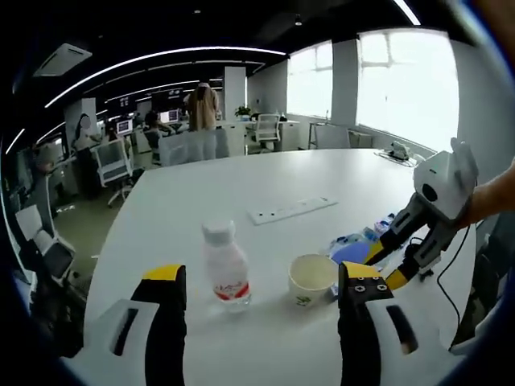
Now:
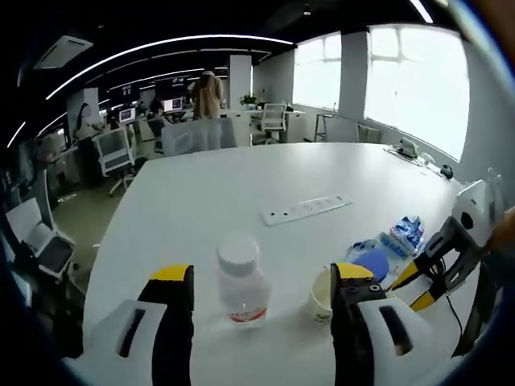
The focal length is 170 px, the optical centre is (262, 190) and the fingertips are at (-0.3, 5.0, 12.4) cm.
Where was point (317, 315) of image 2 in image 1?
[298, 298]
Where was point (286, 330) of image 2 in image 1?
[271, 313]
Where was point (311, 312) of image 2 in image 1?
[291, 295]
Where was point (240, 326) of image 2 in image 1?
[228, 308]
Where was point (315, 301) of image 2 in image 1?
[294, 284]
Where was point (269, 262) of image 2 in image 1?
[255, 255]
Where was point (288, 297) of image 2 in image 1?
[272, 284]
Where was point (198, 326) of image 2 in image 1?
[190, 321]
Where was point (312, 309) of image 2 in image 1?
[292, 291]
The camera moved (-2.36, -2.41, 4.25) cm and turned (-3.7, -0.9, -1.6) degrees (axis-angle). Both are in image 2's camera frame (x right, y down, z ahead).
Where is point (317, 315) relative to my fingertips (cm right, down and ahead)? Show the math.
In image 1: (298, 298)
Lens distortion: too large to triangulate
Depth by eye ≈ 17.1 cm
Right of the camera ≈ 7.3 cm
Down from the camera ≈ 16.5 cm
From the fingertips = (right, down, depth) - fingertips = (7.3, 16.5, 17.1) - (-0.3, 5.0, 12.4) = (7.6, 11.5, 4.7) cm
If I closed now, would that point be between the fingertips? no
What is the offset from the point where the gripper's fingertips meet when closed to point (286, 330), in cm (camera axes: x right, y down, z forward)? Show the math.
In image 1: (271, 313)
Lens distortion: too large to triangulate
Depth by eye ≈ 18.7 cm
Right of the camera ≈ 3.6 cm
Down from the camera ≈ 20.7 cm
From the fingertips = (right, down, depth) - fingertips = (3.6, 20.7, 18.7) - (-0.3, 5.0, 12.4) = (3.9, 15.7, 6.3) cm
If I closed now, would that point be between the fingertips? no
